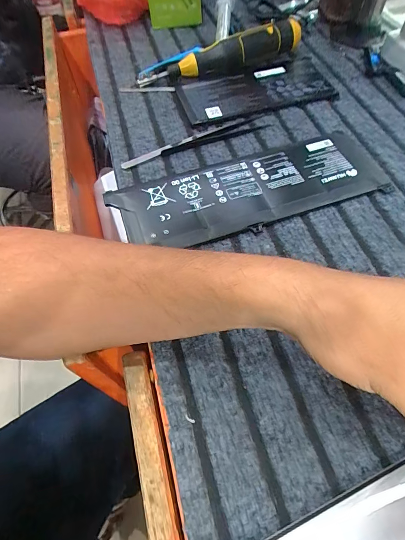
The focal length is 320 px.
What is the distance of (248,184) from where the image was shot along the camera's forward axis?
1.034 feet

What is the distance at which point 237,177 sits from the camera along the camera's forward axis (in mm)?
320

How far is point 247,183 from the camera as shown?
12.38 inches

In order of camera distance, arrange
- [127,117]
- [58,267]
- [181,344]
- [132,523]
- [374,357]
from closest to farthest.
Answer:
1. [374,357]
2. [58,267]
3. [181,344]
4. [127,117]
5. [132,523]

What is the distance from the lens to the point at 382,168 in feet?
1.08

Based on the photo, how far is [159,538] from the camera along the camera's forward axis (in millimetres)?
187

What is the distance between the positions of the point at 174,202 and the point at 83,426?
12.58 inches

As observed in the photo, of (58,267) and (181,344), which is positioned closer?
(58,267)

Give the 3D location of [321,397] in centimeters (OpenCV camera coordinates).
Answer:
(8.2, 8.7, 21.8)

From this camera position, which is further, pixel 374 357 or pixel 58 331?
pixel 58 331

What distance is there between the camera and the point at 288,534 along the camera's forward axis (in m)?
0.18

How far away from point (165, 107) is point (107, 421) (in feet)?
1.35

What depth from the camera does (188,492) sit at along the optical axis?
193 mm

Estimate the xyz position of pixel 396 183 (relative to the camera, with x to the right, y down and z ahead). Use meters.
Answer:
(0.192, -0.086, 0.317)

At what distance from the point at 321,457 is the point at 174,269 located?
5.91 inches

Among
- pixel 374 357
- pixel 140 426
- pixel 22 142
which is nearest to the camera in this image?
pixel 374 357

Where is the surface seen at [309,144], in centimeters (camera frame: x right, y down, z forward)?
(11.4, -13.4, 34.2)

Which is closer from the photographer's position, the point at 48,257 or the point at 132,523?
the point at 48,257

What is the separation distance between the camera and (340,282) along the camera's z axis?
0.552 ft

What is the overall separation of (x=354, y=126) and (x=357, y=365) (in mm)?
309

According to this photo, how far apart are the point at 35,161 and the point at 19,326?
0.54m

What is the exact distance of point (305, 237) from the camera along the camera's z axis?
290 millimetres

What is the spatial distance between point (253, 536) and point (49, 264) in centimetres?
19.9
